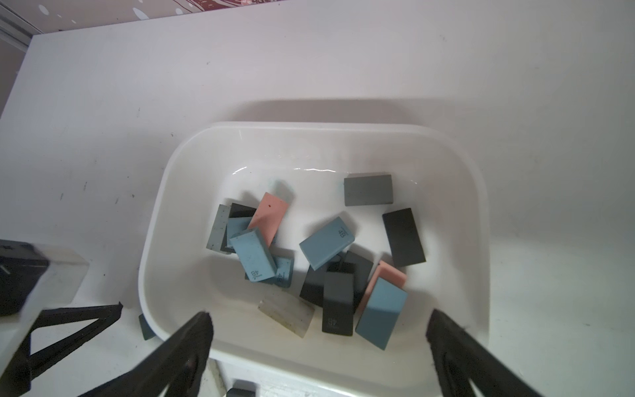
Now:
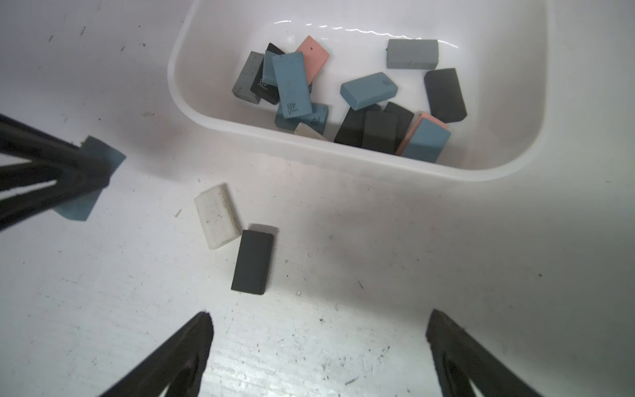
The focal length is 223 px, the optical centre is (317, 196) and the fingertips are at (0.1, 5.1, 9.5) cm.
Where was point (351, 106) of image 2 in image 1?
[310, 263]
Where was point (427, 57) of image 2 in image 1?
[382, 197]
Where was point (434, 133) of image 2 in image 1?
[391, 294]
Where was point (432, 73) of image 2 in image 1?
[388, 214]
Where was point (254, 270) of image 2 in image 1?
out of view
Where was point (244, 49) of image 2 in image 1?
[213, 202]
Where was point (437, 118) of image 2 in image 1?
[396, 267]
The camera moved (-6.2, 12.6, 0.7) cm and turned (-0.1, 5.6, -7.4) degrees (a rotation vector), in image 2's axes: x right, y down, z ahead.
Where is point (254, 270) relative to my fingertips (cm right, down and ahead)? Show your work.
In image 1: out of view, so can't triangulate
Depth ≈ 17.4 cm
Right of the camera ≈ -4.9 cm
Down from the camera ≈ 5.4 cm
From the fingertips = (right, down, depth) − fingertips = (-4.9, 5.4, 17.4) − (0.1, 5.1, 9.5) = (-5.0, 0.3, 7.9) cm
If I closed now, would that point be between the fingertips? no
